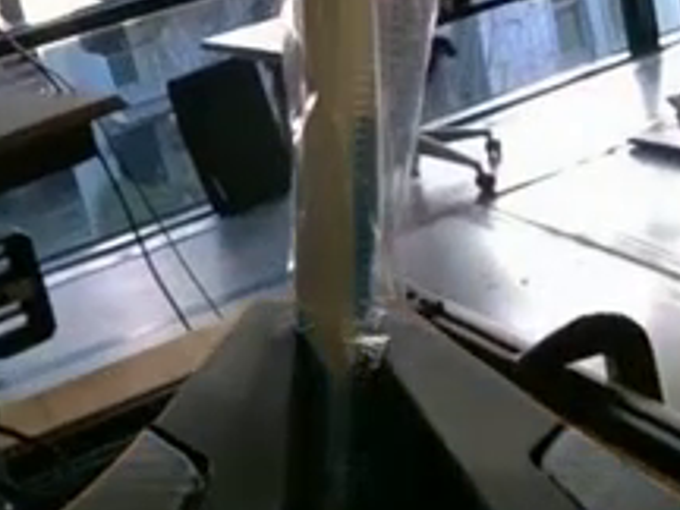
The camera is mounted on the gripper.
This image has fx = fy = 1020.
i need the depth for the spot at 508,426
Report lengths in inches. It's 3.0 inches away.
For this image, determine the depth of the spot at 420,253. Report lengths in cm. The spot at 420,253 sits about 335.5 centimetres away.
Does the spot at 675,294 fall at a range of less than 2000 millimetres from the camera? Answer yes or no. No
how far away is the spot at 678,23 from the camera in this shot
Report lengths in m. I'd say 4.713 metres.
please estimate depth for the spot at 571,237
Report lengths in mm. Estimated at 3222 millimetres.
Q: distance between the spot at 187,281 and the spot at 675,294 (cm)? 150.8 centimetres or so.
